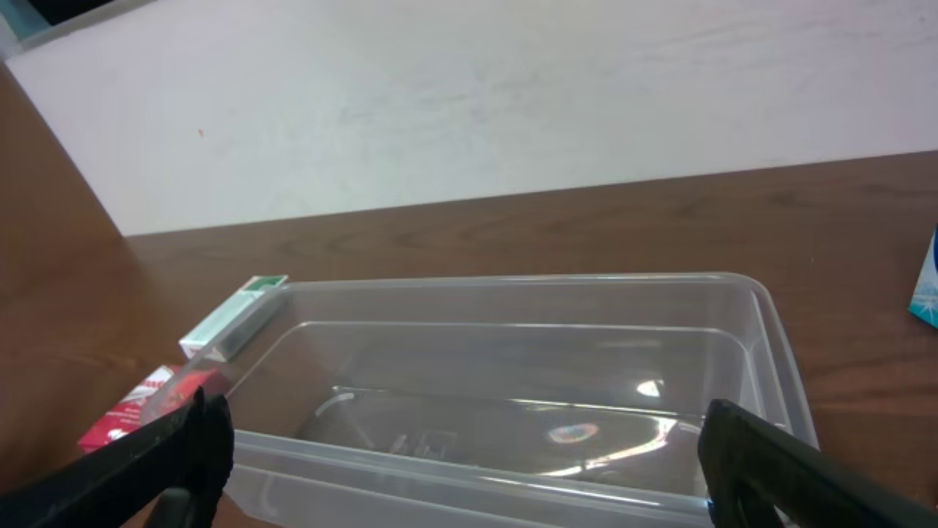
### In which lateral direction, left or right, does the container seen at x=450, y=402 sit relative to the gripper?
Left

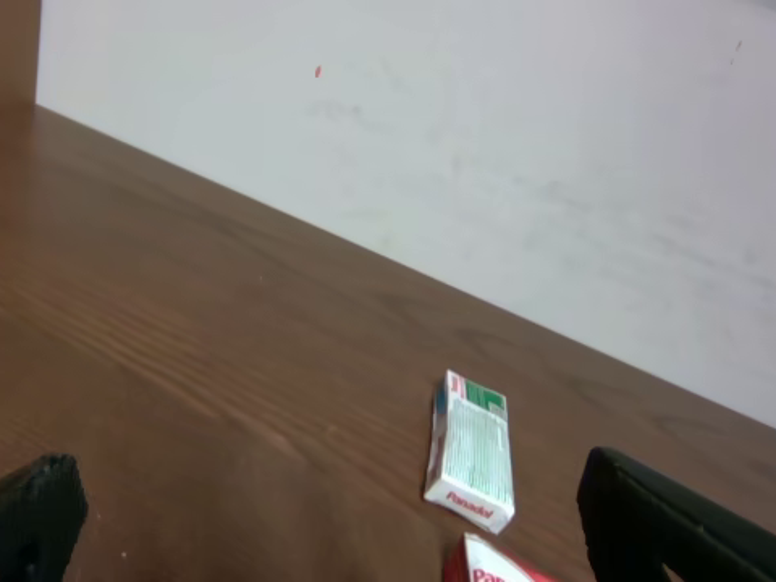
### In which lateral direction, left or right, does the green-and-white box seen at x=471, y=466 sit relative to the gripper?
Right

